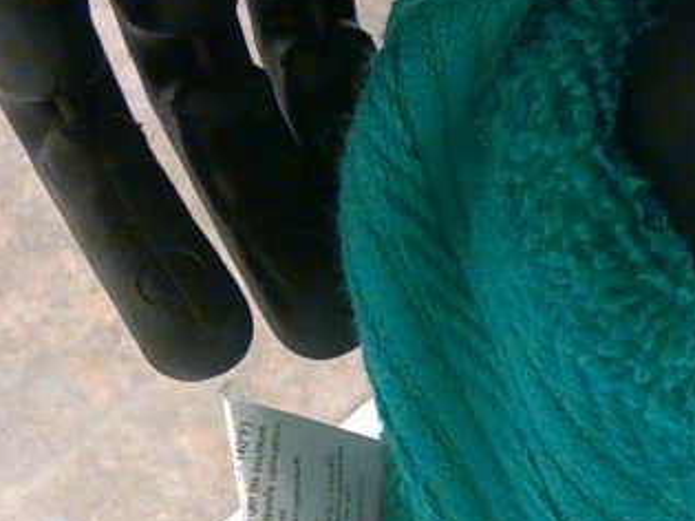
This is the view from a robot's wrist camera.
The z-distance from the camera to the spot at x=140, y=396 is 67.3 cm.
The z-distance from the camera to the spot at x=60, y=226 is 66.1 cm.
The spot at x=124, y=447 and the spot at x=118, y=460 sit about 1.1 cm from each other.
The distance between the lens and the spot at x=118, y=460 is 67.1 cm.
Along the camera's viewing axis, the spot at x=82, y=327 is 66.5 cm out.
